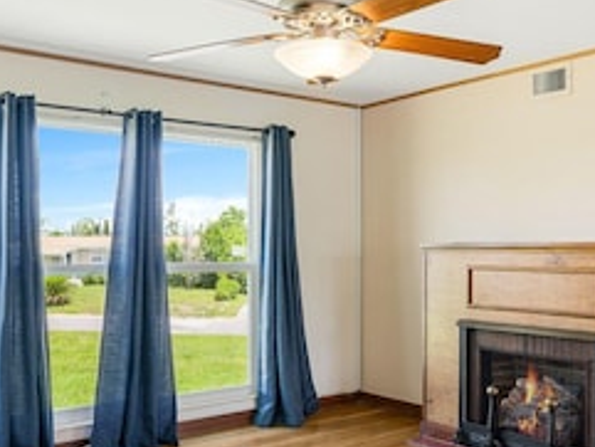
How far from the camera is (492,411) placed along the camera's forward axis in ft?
14.6

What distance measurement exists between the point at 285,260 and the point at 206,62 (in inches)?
58.0

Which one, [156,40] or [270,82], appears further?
[270,82]

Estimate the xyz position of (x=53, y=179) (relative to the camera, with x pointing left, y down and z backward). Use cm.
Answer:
(150, -27, -478)

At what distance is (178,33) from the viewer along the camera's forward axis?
4128mm

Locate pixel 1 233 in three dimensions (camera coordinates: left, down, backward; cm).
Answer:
(162, 6, -426)

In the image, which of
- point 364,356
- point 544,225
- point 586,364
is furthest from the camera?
point 364,356

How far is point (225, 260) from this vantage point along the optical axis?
545 centimetres

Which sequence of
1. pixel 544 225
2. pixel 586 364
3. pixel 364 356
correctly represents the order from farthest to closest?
pixel 364 356
pixel 544 225
pixel 586 364

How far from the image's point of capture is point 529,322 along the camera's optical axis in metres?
4.26

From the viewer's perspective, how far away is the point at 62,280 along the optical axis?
4.74 metres

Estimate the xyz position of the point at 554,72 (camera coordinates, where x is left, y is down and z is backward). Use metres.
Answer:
(-1.59, -0.92, -4.60)

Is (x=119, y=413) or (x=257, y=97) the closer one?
(x=119, y=413)

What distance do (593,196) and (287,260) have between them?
6.98 ft

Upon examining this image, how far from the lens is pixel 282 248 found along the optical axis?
212 inches

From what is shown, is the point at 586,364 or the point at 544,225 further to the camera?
the point at 544,225

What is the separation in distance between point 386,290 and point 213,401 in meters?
1.58

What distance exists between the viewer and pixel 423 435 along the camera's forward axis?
15.9ft

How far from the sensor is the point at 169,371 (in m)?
4.80

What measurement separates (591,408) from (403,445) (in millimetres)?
1295

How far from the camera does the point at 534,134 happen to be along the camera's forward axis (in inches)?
187

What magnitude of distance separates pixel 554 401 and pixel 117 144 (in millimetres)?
3105

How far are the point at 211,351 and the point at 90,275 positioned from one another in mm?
1115
